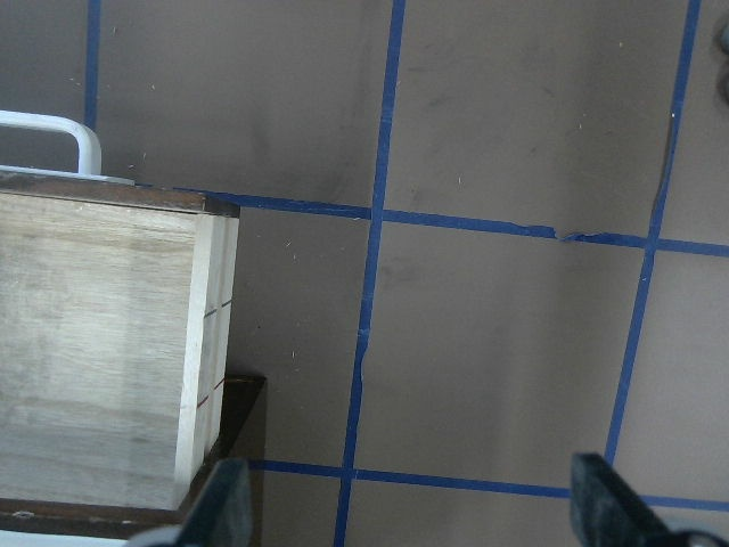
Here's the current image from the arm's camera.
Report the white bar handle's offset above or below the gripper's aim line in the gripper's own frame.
0.114 m up in the wrist view.

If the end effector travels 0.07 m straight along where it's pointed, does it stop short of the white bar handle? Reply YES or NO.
YES

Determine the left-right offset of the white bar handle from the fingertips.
Approximately 0.169 m left.

